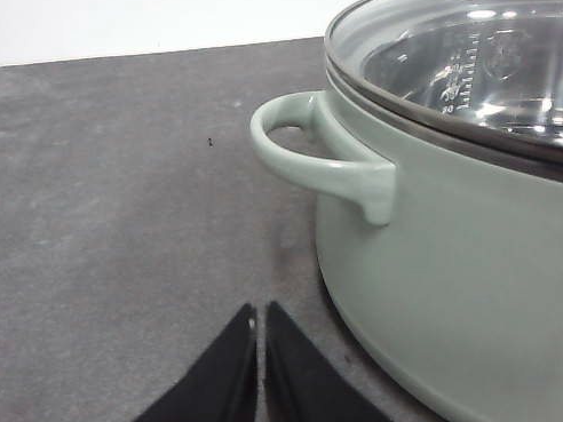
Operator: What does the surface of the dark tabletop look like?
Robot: Mottled grey with faint scuffs
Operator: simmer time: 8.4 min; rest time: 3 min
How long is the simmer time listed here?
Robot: The simmer time is 8.4 minutes.
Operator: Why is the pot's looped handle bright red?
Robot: It isn't; the handle is pale green
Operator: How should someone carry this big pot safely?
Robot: Hold it level by both side handles
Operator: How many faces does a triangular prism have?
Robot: A triangular prism has five faces.
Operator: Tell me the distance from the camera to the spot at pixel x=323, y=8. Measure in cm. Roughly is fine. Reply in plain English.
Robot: The spot at pixel x=323, y=8 sits 69 cm from the camera.
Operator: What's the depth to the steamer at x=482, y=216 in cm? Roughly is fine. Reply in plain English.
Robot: From where the picture was taken, the steamer at x=482, y=216 is about 16 cm away.
